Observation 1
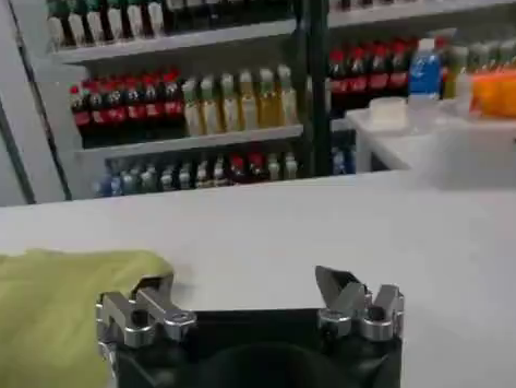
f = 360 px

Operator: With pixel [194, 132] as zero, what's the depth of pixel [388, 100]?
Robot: Roughly -27.8 centimetres
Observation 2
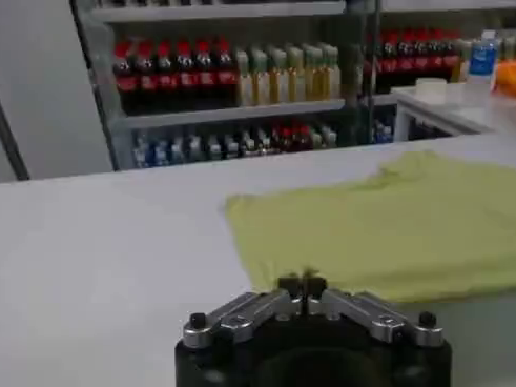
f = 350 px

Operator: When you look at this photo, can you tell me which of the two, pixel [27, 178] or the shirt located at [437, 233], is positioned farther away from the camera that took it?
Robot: Pixel [27, 178]
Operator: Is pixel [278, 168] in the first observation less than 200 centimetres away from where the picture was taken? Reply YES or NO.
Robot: YES
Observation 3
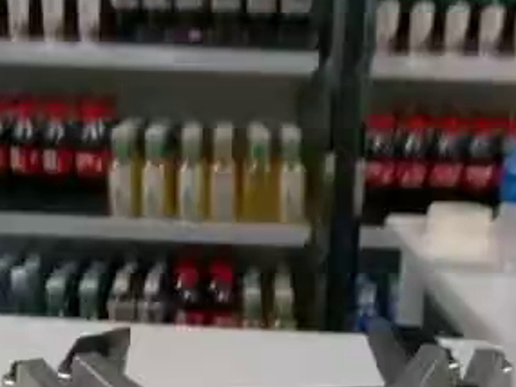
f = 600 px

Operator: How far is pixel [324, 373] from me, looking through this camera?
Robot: Roughly 47.9 centimetres
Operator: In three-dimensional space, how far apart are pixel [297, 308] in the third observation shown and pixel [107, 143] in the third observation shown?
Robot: Roughly 54.9 centimetres
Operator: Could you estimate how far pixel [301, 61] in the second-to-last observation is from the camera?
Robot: Roughly 136.5 centimetres
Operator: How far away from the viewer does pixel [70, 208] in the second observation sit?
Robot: Roughly 57.2 centimetres
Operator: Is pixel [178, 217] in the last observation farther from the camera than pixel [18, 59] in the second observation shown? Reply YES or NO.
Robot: NO
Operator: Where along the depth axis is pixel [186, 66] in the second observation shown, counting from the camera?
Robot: Roughly 130.1 centimetres
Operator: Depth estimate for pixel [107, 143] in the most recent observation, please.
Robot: Roughly 128.4 centimetres
